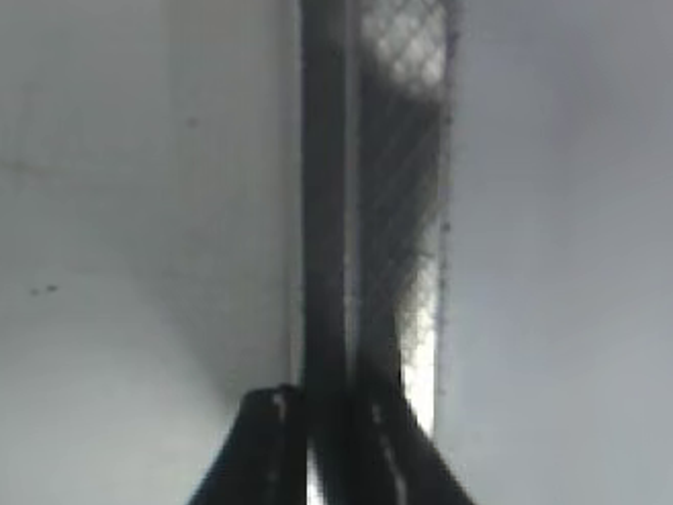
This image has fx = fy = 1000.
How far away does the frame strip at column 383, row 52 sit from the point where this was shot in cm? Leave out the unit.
9.6
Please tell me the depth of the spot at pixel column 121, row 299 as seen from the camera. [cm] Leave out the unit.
11.1
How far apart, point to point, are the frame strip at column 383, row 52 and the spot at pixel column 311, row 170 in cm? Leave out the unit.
1.4
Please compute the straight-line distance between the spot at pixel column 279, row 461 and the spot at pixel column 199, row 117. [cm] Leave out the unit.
3.4
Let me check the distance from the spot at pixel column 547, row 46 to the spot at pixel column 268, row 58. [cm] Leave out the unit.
2.7
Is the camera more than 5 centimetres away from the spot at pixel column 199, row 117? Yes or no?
Yes.
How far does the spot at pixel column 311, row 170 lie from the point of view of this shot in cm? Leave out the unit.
10.0
